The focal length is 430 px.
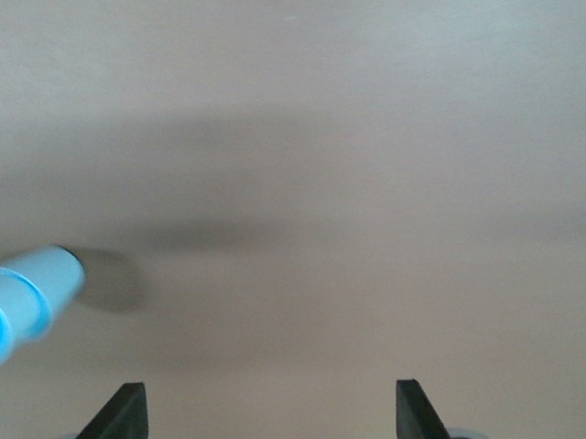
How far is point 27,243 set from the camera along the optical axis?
48.0 cm

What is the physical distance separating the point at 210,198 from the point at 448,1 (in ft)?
0.951

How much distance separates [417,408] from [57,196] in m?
0.450

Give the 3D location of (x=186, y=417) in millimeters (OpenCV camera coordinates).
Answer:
(-138, 258, 544)

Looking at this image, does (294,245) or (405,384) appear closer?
(405,384)

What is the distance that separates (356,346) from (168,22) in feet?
1.292

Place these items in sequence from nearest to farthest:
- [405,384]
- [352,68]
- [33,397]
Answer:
[405,384]
[352,68]
[33,397]

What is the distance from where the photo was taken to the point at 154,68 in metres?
0.411

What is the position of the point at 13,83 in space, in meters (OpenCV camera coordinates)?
(-0.276, -0.134, 0.425)

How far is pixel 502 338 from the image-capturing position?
0.474 m

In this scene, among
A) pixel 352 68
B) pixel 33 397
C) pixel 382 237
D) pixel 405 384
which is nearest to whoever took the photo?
pixel 405 384

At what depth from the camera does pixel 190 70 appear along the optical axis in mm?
409

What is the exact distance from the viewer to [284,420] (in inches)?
21.04

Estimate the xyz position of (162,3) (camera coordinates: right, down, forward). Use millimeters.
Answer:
(-119, -197, 393)

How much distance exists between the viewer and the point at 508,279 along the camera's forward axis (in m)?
0.452

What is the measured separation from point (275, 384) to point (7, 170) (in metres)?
0.385

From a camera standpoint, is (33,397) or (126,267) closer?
(126,267)

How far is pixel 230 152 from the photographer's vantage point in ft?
1.412

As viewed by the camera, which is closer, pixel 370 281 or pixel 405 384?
pixel 405 384

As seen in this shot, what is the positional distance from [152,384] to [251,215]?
263 mm

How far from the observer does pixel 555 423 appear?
19.74 inches

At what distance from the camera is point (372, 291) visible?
1.538 feet

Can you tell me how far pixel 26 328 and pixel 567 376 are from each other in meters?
0.579
